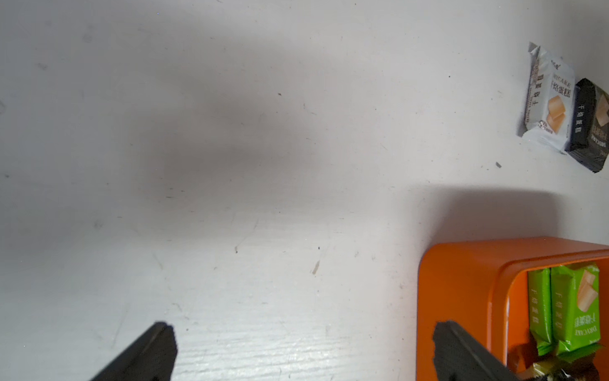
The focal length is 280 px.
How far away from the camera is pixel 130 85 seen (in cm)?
13.5

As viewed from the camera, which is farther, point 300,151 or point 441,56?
point 441,56

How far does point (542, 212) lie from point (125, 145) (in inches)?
13.49

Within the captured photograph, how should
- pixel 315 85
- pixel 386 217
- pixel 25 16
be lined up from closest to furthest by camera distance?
pixel 25 16 < pixel 315 85 < pixel 386 217

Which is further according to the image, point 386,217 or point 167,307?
point 386,217

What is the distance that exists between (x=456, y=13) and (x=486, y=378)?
0.800 ft

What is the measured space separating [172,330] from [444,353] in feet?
0.292

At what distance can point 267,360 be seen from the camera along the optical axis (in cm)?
16.7

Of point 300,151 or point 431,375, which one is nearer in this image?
point 300,151

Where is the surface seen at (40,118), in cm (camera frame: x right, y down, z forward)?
(-11.6, -3.0, 12.2)

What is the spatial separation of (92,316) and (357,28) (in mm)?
213

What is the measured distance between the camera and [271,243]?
16.6 centimetres

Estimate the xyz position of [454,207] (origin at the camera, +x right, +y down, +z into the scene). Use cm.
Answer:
(11.9, 1.2, 22.2)

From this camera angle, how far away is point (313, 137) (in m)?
0.174

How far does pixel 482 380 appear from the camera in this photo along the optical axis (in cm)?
7.3

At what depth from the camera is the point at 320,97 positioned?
17.5 cm

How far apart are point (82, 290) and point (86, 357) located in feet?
0.096

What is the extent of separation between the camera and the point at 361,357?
19.1 cm

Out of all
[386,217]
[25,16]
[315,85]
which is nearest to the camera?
[25,16]

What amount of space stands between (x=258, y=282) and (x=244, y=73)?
112 millimetres

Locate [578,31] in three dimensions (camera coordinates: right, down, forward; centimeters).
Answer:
(29.5, -16.0, 28.9)

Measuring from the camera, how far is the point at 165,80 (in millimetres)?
141

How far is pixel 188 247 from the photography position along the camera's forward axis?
0.487ft
